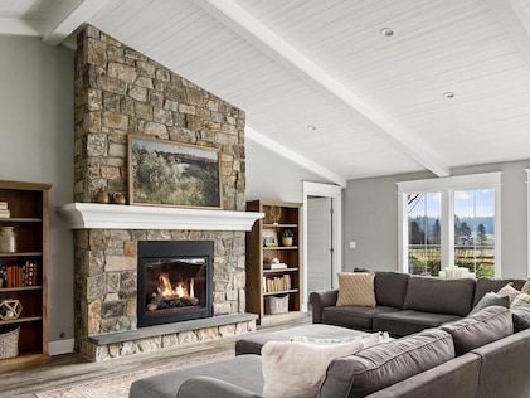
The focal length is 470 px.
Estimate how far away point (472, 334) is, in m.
2.40
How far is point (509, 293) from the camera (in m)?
4.46
